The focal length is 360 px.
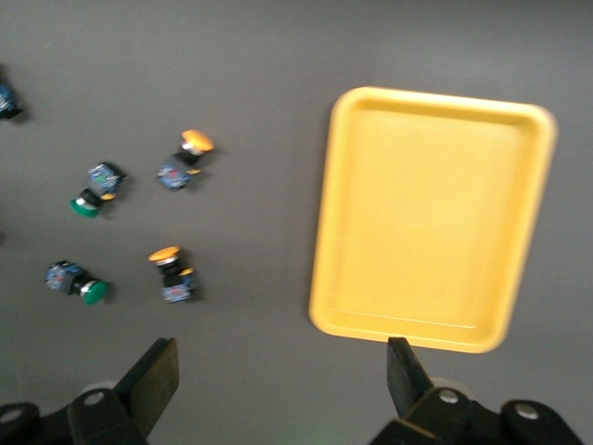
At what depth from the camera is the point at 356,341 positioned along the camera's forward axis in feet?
1.768

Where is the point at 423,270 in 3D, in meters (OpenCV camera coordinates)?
(0.176, 0.065, 0.505)

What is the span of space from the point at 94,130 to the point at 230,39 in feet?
0.760

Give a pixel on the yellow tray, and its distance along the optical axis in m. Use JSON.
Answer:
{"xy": [432, 217], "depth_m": 0.487}

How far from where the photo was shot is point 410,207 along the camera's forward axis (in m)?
0.487

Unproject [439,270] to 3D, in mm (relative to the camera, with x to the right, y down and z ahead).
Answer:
(198, 65, 503)

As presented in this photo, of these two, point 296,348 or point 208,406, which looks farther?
point 208,406

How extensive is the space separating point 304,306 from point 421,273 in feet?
0.575

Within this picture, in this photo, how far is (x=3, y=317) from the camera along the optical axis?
23.01 inches

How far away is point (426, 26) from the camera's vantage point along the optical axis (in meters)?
0.441

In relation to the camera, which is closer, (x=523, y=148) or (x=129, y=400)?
(x=129, y=400)

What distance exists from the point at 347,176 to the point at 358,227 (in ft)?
0.237

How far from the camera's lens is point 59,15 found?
478 millimetres

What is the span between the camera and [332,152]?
1.492 feet

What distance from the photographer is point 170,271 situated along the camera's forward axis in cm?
51.7

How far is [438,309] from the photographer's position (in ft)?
1.689

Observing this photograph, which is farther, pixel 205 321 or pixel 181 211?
pixel 205 321

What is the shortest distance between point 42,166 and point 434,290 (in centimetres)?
60.0
